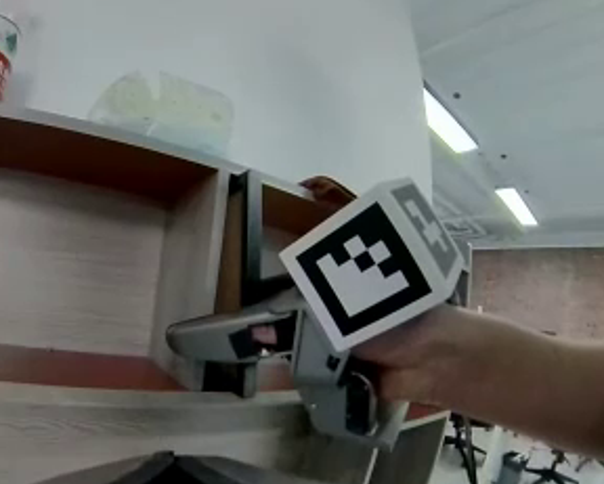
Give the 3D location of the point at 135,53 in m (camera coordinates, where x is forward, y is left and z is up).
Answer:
(0.376, 0.202, 0.274)

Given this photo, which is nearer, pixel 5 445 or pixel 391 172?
pixel 5 445

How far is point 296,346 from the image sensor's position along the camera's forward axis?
182 mm

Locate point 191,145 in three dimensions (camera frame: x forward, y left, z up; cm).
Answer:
(28.1, 9.5, 9.2)

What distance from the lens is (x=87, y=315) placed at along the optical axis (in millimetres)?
292

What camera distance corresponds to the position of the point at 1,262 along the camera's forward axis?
23.2 centimetres

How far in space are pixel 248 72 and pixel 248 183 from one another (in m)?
0.317

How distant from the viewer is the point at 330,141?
61.2cm

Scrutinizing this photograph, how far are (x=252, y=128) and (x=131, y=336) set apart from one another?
1.167 ft

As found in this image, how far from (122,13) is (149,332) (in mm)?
458

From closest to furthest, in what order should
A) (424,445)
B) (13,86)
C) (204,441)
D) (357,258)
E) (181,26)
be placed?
1. (357,258)
2. (13,86)
3. (204,441)
4. (181,26)
5. (424,445)

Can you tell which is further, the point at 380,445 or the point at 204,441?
the point at 204,441

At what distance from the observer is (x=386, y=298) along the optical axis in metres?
0.169

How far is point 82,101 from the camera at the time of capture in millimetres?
319

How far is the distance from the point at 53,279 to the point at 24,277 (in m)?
0.034

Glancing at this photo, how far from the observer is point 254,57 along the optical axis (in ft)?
1.702

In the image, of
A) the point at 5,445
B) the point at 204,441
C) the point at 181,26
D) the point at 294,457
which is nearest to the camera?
the point at 5,445

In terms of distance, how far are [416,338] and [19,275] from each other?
37.1 cm

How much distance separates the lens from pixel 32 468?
0.707 ft

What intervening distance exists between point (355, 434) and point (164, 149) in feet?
0.870

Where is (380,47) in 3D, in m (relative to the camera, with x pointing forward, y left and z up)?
(0.820, -0.227, 0.489)

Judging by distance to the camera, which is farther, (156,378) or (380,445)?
(156,378)

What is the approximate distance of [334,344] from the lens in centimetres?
17.5
